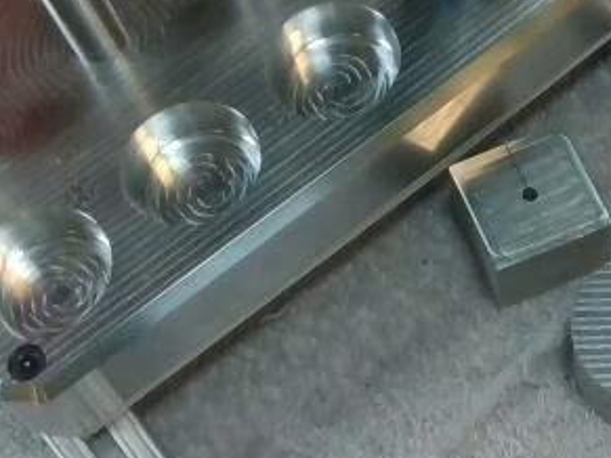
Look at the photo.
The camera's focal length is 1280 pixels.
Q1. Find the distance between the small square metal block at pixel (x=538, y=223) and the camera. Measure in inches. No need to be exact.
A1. 15 inches.

